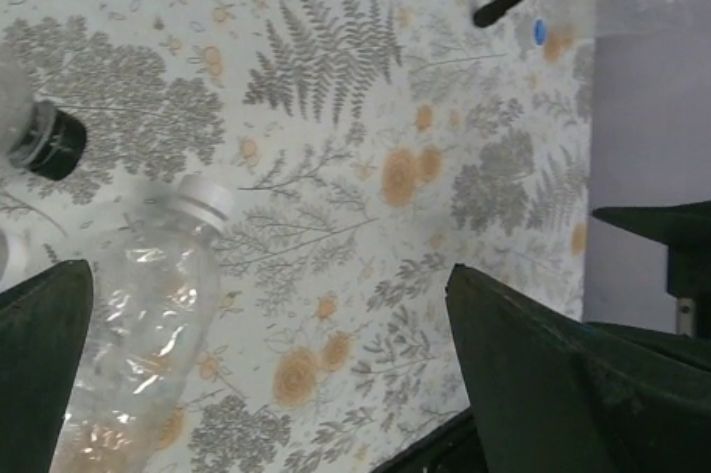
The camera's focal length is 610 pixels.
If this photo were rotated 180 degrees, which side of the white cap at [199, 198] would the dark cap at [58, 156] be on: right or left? right
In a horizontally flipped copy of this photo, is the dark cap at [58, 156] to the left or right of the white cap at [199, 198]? right
